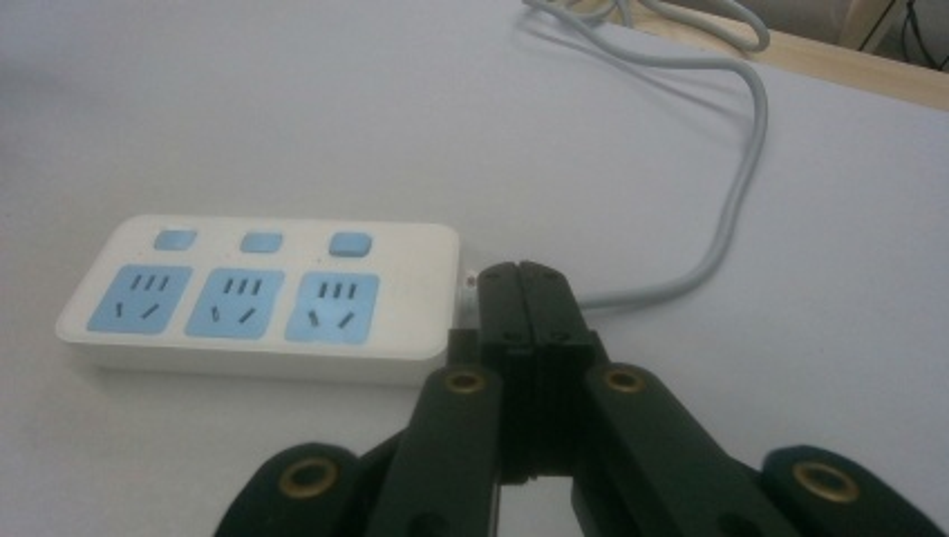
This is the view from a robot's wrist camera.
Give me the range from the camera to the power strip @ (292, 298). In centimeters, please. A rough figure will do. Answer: From where the picture was taken, the power strip @ (292, 298) is about 21 cm away.
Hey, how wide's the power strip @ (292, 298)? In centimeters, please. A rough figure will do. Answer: The physical width of the power strip @ (292, 298) comes out to 7 cm.
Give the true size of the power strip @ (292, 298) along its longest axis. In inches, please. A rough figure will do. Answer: Measured along its longest side, the power strip @ (292, 298) is about 7 in.
